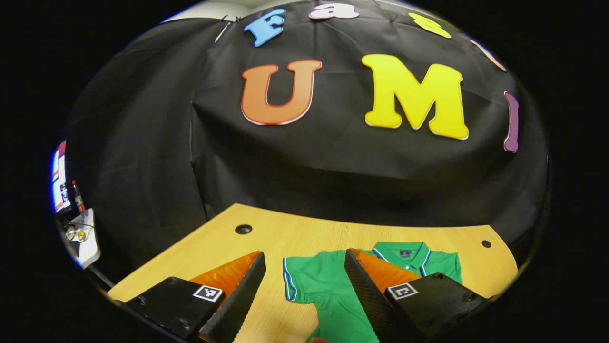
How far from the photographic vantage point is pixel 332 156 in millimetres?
475

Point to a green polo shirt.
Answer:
(333, 291)

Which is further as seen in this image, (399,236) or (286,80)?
(286,80)

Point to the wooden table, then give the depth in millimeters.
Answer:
[285,237], 407 millimeters

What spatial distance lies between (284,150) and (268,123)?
0.125 m

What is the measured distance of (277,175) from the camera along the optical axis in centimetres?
56.6

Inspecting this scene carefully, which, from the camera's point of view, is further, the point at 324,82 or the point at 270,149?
the point at 270,149

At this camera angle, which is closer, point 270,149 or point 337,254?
point 337,254

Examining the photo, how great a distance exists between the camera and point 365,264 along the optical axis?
9.5 centimetres

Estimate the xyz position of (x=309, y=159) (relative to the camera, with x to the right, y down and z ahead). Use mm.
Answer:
(17, -54, 503)

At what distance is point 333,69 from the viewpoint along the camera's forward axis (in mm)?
394

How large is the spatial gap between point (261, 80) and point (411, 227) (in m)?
0.815

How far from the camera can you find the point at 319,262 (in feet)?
0.989

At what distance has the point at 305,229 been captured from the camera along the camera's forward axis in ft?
1.463

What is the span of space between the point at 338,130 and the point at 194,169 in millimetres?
681

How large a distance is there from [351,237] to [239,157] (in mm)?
533

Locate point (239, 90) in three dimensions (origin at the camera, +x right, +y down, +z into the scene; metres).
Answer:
(-0.261, -0.384, 0.493)

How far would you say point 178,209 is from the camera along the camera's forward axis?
535mm

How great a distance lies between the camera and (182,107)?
0.483 meters
